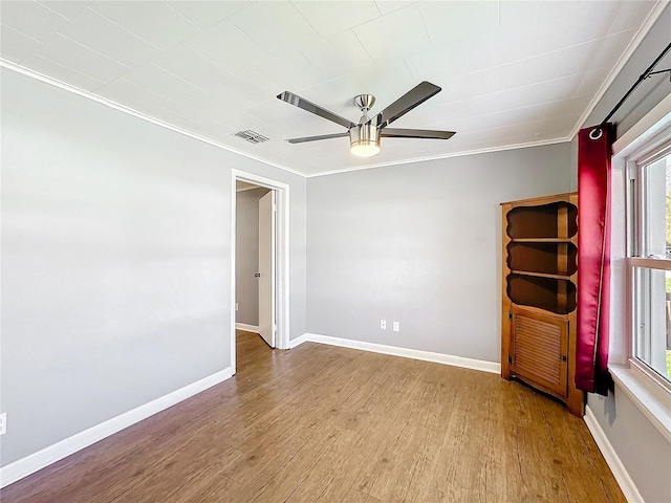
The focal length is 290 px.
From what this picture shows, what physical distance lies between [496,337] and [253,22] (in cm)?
346

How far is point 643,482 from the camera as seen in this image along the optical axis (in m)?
1.47

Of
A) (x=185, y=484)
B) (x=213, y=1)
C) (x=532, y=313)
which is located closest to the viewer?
(x=213, y=1)

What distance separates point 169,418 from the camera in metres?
2.42

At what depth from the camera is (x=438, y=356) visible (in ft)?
11.5

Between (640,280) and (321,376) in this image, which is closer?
(640,280)

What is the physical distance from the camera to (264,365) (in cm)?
349

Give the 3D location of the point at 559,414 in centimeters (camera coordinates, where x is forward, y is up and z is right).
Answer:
(240, -133, 183)

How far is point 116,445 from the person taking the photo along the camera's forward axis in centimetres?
208

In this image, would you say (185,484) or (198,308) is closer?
(185,484)

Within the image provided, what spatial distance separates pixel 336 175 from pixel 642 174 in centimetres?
308

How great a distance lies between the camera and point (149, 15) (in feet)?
4.49

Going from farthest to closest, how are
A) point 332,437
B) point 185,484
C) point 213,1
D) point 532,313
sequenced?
1. point 532,313
2. point 332,437
3. point 185,484
4. point 213,1

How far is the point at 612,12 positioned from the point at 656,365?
182 centimetres

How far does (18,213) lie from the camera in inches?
69.5

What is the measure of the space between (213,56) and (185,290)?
194cm

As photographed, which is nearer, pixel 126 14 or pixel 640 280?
pixel 126 14

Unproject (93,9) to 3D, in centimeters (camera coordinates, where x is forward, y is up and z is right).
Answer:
(133, 110, -110)

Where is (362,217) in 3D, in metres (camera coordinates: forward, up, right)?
(3.99, 0.46, 0.36)

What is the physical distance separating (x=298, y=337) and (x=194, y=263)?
2008 millimetres

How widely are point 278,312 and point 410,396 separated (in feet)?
6.69

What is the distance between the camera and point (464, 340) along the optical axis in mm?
3367

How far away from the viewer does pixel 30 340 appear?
182 cm
